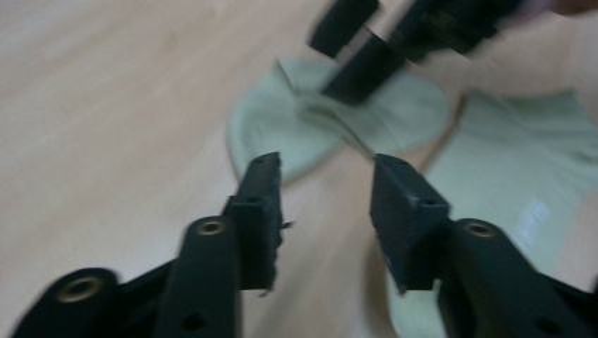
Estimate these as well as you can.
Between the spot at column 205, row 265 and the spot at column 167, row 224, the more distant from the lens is the spot at column 167, row 224.
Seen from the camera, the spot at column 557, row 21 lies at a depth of twenty-seven centimetres.
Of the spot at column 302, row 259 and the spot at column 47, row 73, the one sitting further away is the spot at column 47, row 73.
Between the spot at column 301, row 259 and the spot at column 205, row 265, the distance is ten centimetres.
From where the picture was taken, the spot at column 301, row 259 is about fifteen centimetres away.
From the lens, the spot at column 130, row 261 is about fifteen centimetres away.
